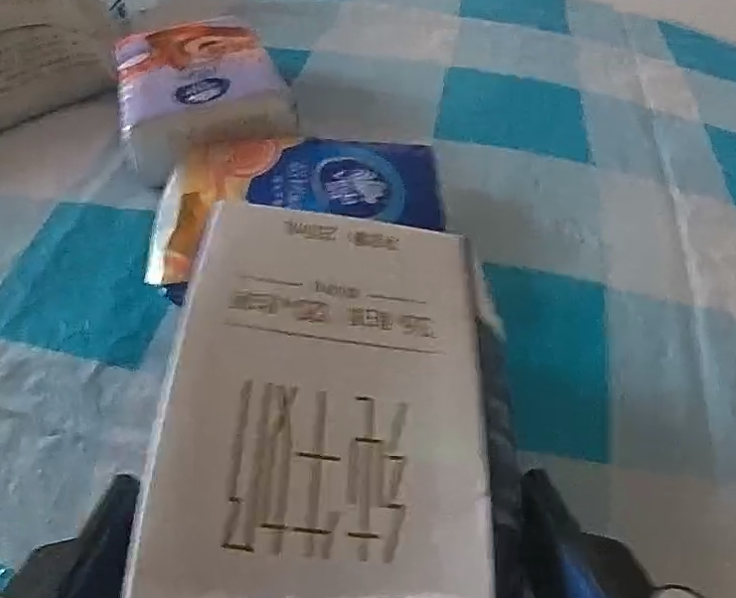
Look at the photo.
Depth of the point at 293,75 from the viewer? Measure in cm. Roughly 23.6cm from the viewpoint.
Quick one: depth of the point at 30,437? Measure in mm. Estimated at 130mm.
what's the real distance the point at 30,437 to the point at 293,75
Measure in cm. About 17.1cm apart.
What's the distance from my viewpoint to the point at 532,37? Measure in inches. That's 10.6in.
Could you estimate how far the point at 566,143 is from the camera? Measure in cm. The camera is 21.3cm from the point at 566,143.
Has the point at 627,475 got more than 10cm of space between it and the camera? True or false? true
